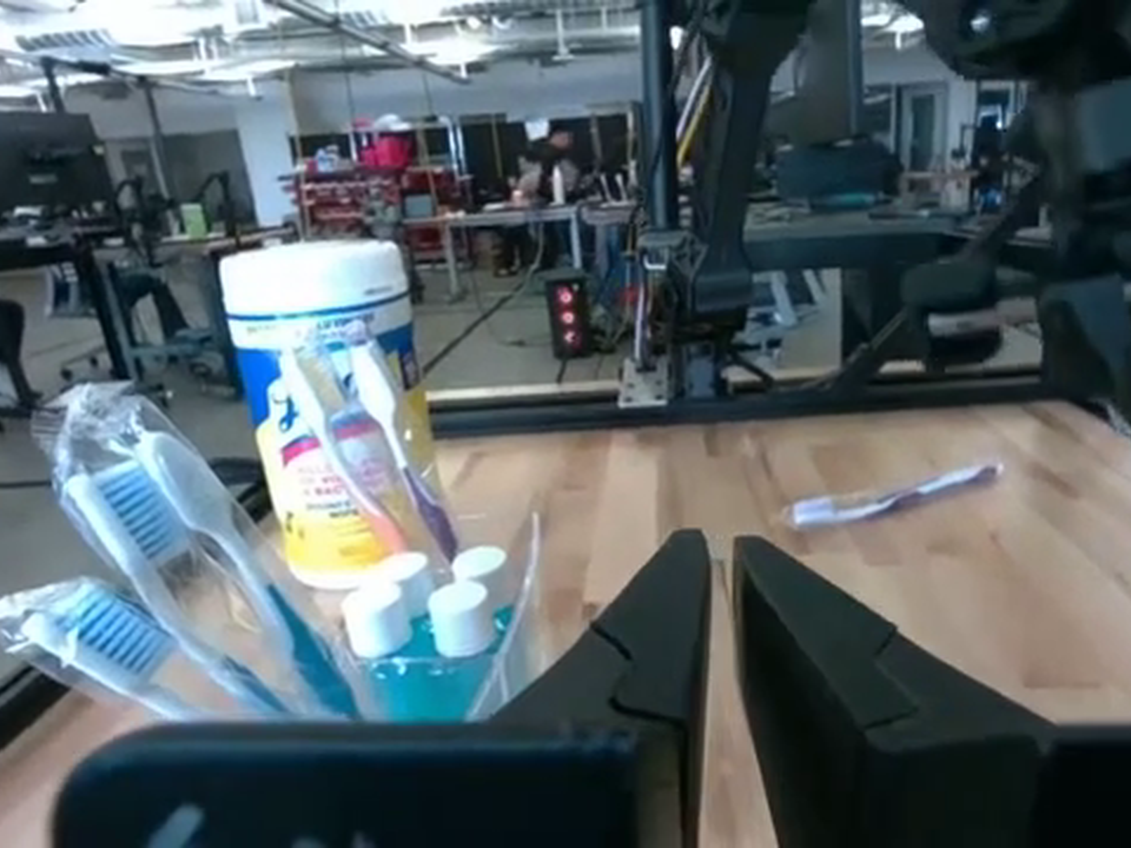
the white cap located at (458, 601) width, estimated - 0.9 inches
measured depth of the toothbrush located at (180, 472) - 8.3 inches
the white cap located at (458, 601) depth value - 11.7 inches
